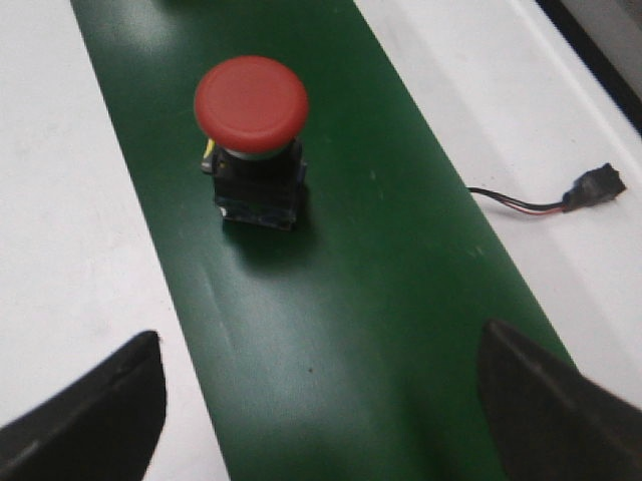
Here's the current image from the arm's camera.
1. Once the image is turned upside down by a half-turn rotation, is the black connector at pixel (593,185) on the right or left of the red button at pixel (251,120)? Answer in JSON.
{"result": "left"}
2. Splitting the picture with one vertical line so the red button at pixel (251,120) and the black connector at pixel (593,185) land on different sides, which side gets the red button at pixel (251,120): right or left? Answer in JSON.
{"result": "left"}
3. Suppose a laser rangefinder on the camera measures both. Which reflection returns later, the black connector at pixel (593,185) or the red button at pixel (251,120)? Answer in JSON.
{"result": "the black connector"}
